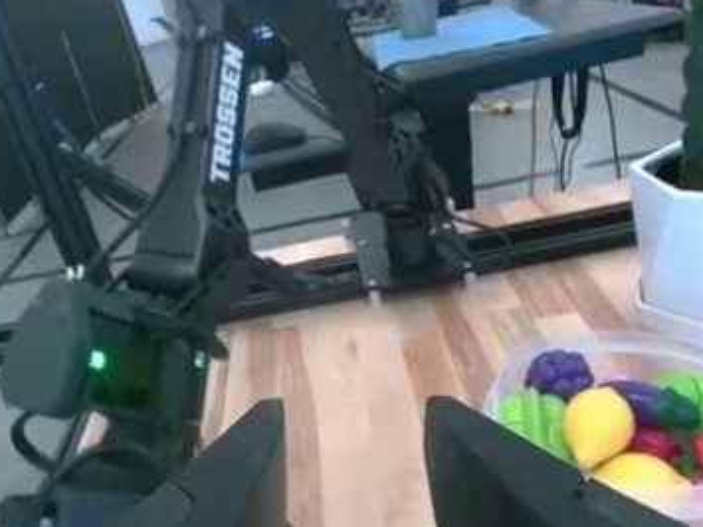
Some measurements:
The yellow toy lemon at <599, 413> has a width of 4.5 centimetres.
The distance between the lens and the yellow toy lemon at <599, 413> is 41.4 centimetres.
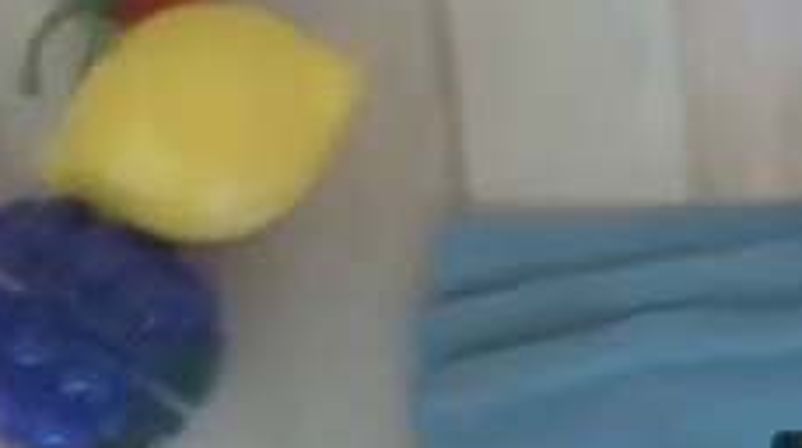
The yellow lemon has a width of 4.3 centimetres.
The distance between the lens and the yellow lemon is 19.8 centimetres.
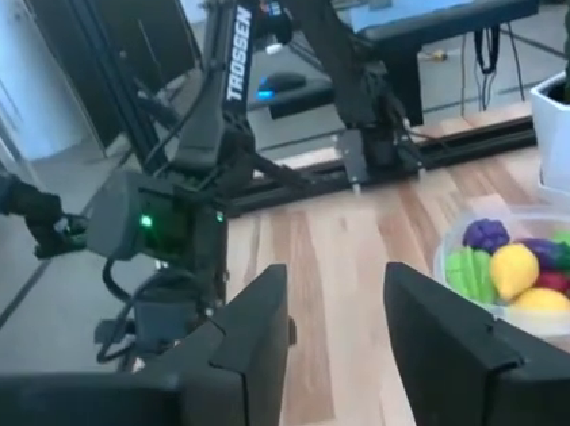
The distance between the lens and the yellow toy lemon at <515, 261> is 41.0 centimetres.
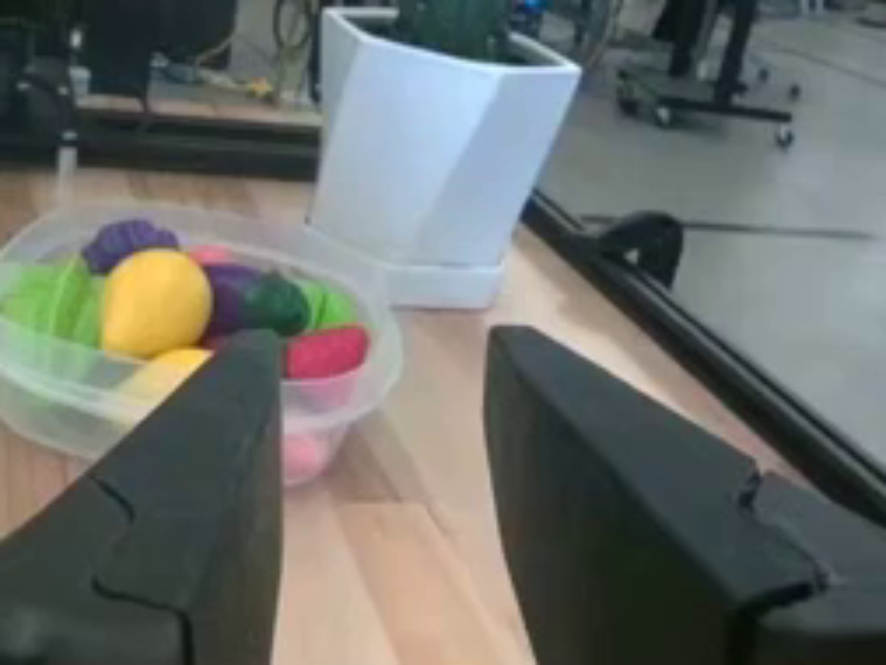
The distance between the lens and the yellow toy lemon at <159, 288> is 43.9 centimetres.
